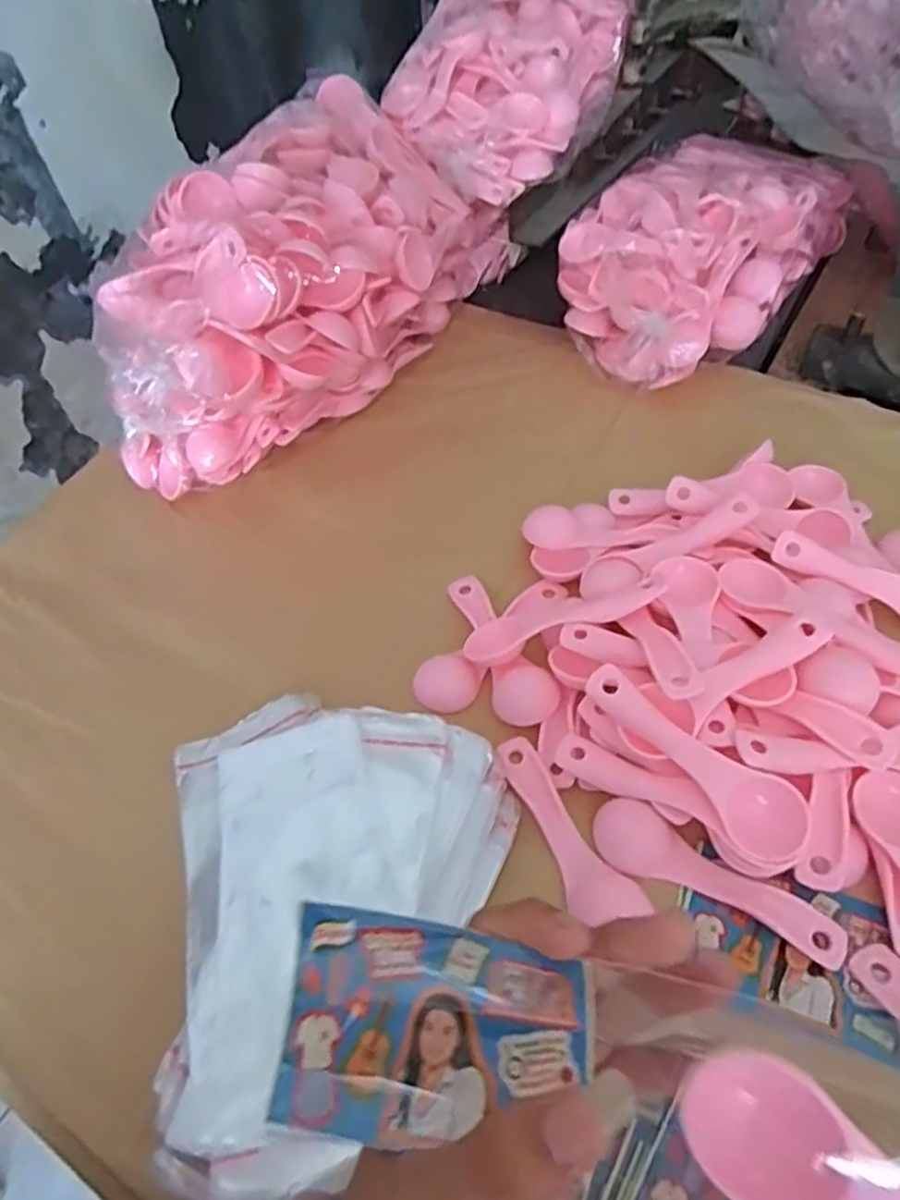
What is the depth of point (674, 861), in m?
0.318
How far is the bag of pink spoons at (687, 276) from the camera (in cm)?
58.2
